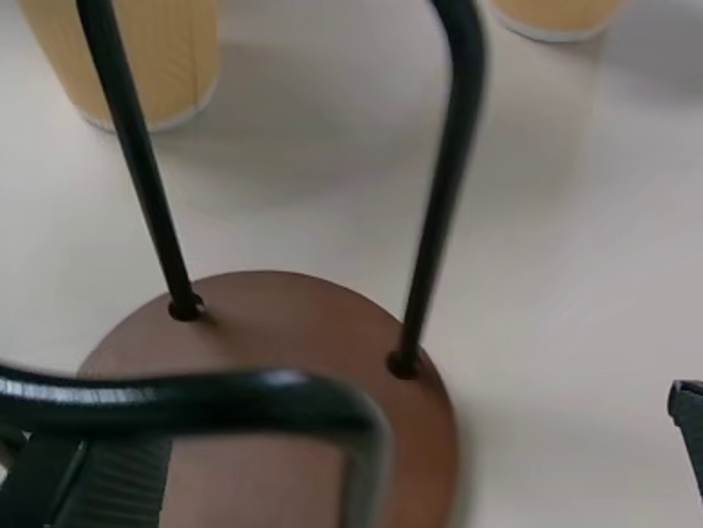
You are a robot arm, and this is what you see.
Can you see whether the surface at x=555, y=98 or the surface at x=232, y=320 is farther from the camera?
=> The surface at x=555, y=98 is the more distant one.
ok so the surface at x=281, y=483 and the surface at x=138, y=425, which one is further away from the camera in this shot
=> Looks like the surface at x=281, y=483.
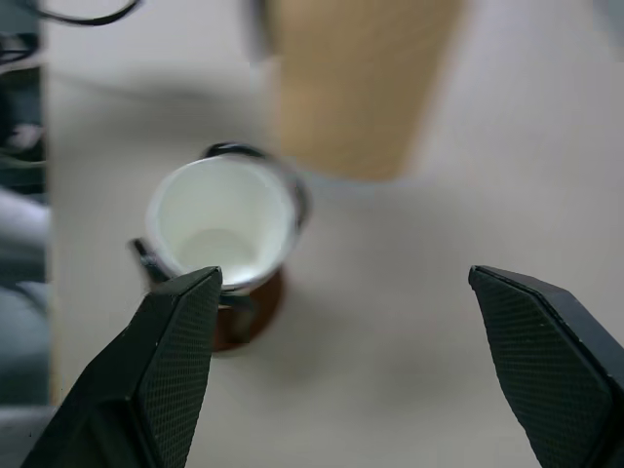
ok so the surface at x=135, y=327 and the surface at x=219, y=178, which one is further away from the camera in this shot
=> Looks like the surface at x=219, y=178.
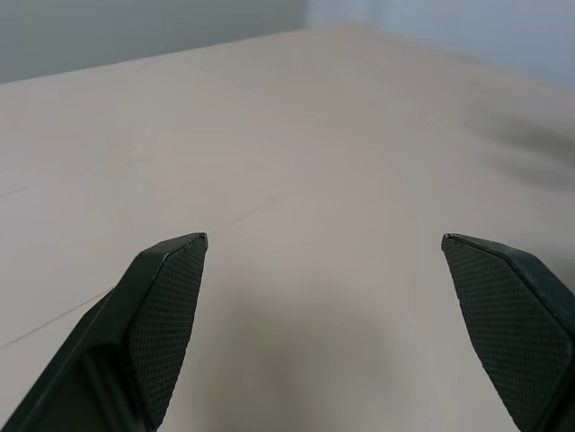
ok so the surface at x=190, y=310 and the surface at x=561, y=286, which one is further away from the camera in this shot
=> Looks like the surface at x=190, y=310.
